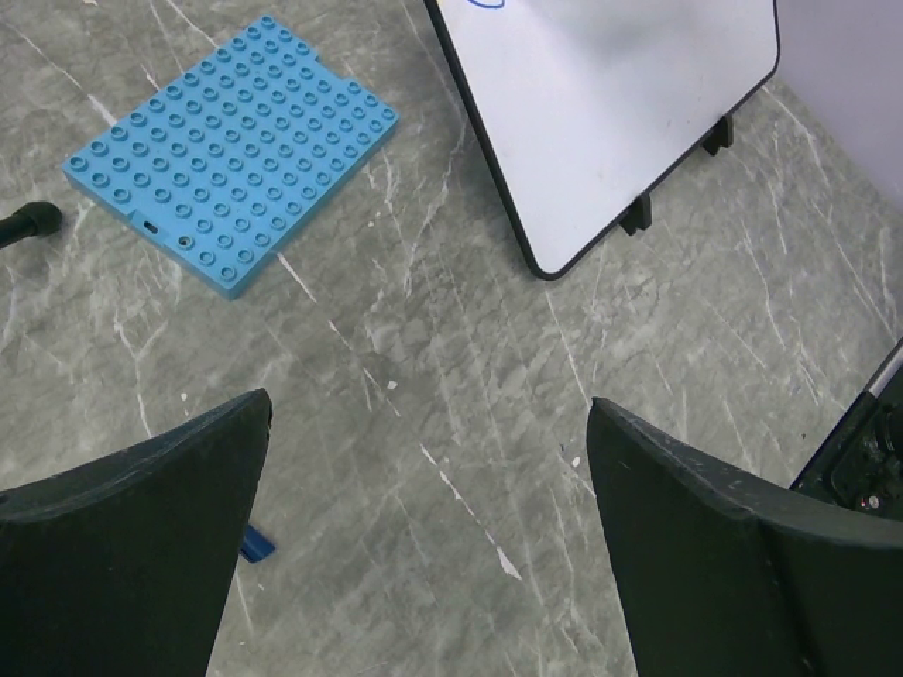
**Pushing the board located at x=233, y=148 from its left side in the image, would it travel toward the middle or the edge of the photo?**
The middle.

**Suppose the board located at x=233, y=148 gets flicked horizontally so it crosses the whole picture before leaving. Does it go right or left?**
Right.

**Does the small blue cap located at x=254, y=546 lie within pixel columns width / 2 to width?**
No.

